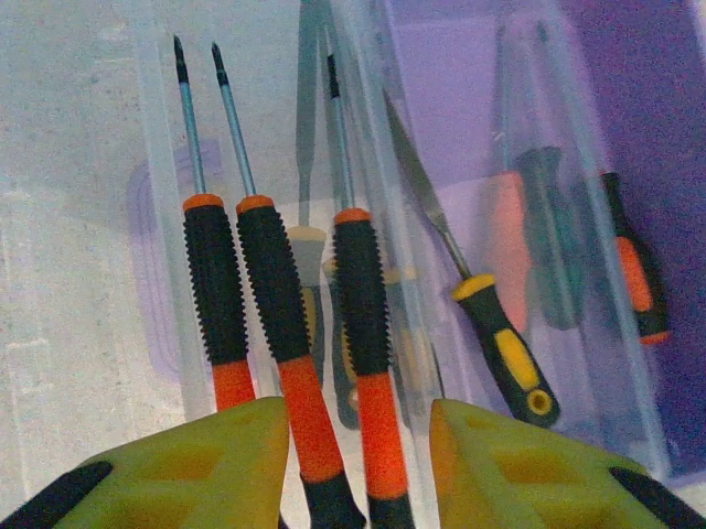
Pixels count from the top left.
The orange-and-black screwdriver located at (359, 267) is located 4.2 cm from the end effector's fingertips.
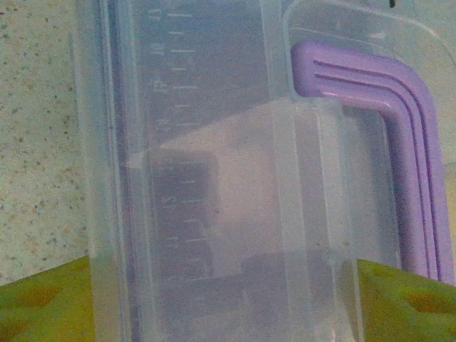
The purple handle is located 9.1 cm from the end effector's fingertips.
